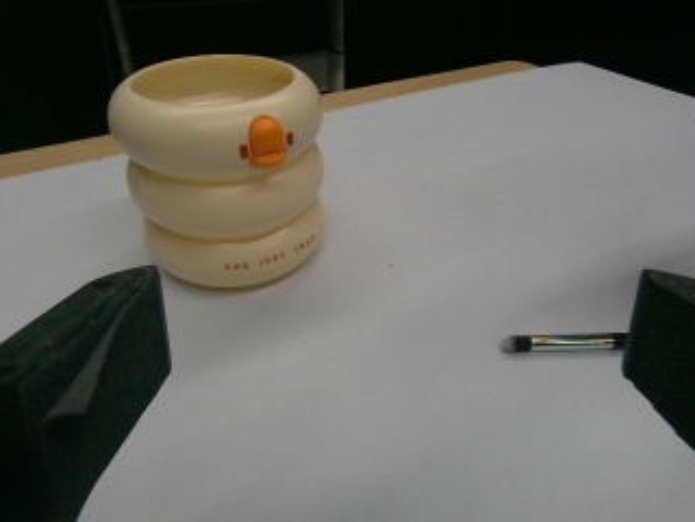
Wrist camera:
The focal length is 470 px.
### How much distance separates the camera from the surface at (x=513, y=325)? Tell me briefly.
About 0.241 meters from the camera.

### what's the real distance the orange beak seen at (x=268, y=142) to the surface at (x=431, y=492)
Answer in a sentence.
They're about 0.155 meters apart.

### Along the viewing direction, how far away is the surface at (x=418, y=407)? Tell me briefly.
Roughly 0.201 meters.

### I need to know: is the surface at (x=585, y=231) nearer the camera than the orange beak seen at (x=268, y=142) is? Return a boolean.
false

